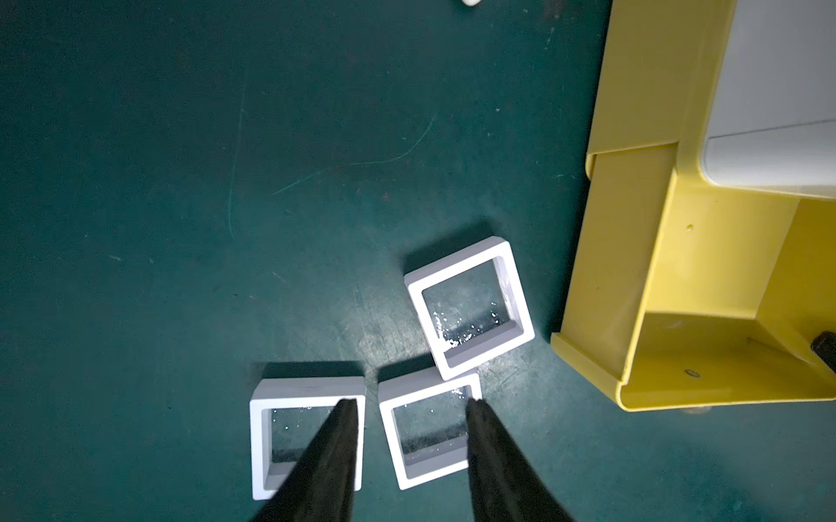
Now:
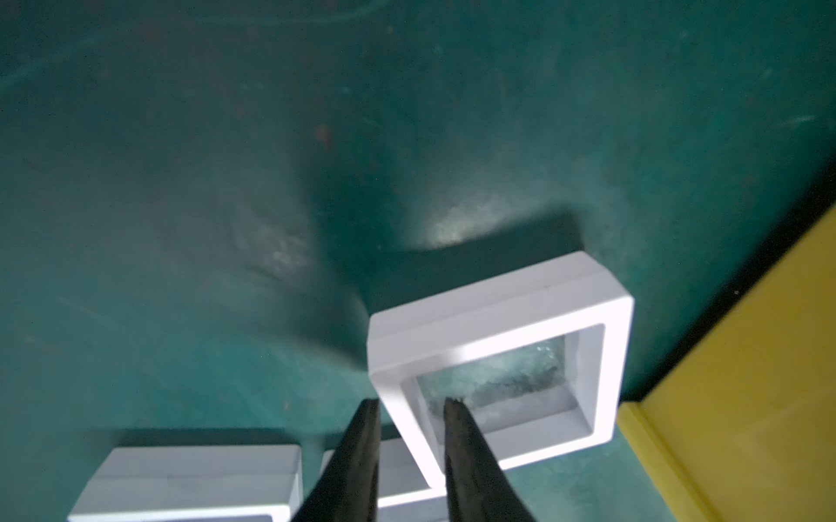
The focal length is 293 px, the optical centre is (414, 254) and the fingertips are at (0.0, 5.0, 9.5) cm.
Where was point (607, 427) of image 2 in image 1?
[529, 326]
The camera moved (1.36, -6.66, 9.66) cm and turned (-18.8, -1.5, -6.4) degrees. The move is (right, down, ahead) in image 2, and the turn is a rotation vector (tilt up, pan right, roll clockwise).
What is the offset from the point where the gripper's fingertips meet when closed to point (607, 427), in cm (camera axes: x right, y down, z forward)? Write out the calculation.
Same point in image 1: (529, 326)
Lens distortion: small
Corrected for the turn = (529, 326) rotated by (18.8, 1.5, 6.4) degrees = (531, 241)
Parallax in y = 241 - 427 = -186 px
Pixels from centre = 241 - 254 = -13 px
Depth = (focal length * move down - pixels from centre * move ahead) / parallax = (293 * (-6.66) - (-13) * 9.66) / (-186) = (-1951.38 - (-125.58)) / (-186) = -1825.8 / (-186) = 9.8 cm
Right of the camera ≈ 6.5 cm
Down from the camera ≈ 5.4 cm
Offset = (right, down, depth) - fingertips = (6.5, 5.4, 9.8) - (0.0, 5.0, 9.5) = (6.5, 0.4, 0.3) cm
Between the fingers? no
